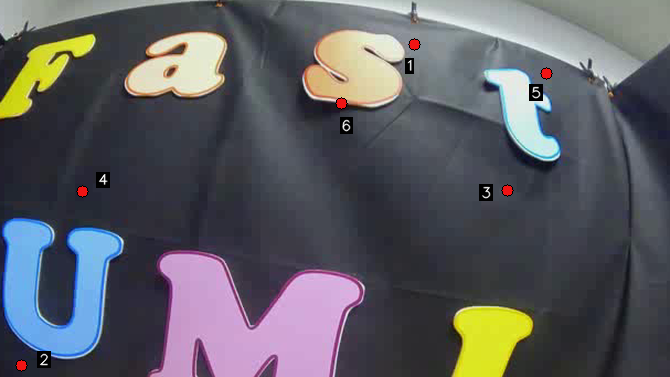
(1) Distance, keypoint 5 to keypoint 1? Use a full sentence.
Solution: Between keypoint 5 and keypoint 1, the distance is 354mm.
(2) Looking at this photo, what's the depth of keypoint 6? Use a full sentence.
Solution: The image puts keypoint 6 at a depth of 611mm.
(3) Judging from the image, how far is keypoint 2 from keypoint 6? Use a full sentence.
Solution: Taking depth into account, keypoint 2 and keypoint 6 are 855mm apart.
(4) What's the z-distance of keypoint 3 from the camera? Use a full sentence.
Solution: The camera is separated from keypoint 3 by 595mm.
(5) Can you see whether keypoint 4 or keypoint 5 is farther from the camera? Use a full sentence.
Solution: Depth comparison of keypoint 4 and keypoint 5: the farther is keypoint 5.
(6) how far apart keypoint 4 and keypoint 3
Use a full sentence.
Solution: The segment joining keypoint 4 and keypoint 3 has a length of 765mm.
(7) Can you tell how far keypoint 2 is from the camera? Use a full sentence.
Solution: From where the picture was taken, keypoint 2 is about 400mm away.
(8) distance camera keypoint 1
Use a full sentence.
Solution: Keypoint 1 appears at a camera distance of 688mm.
